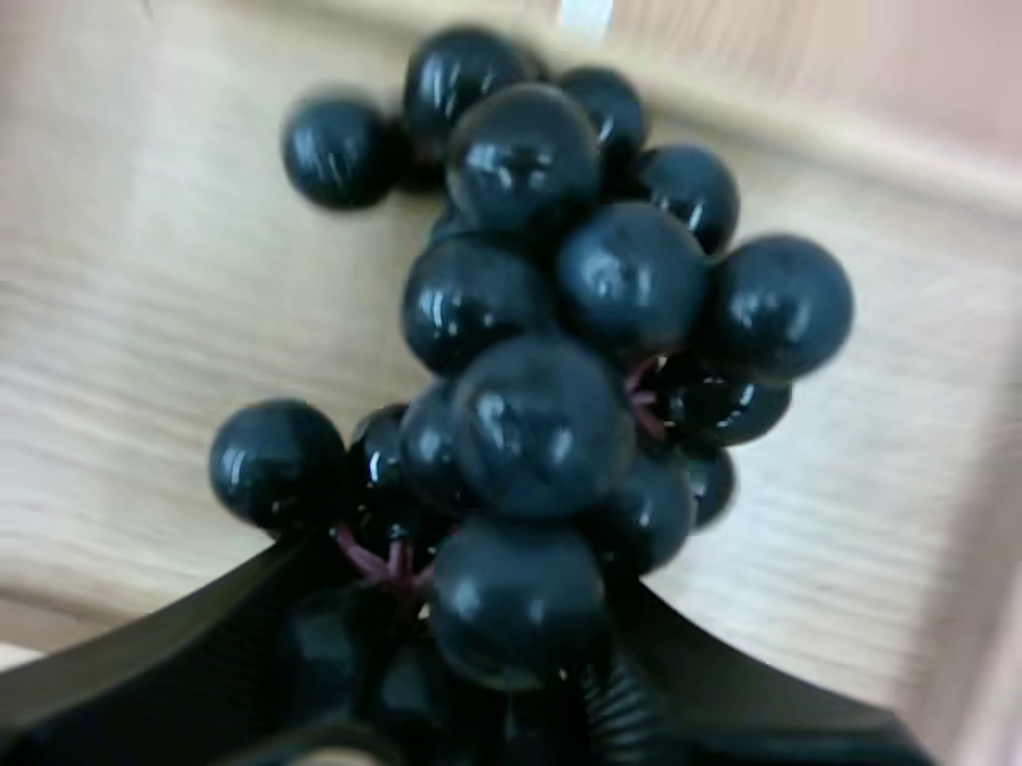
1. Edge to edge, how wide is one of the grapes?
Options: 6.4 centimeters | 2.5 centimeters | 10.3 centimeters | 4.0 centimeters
2.5 centimeters
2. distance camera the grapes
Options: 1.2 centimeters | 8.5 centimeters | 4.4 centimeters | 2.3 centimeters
8.5 centimeters
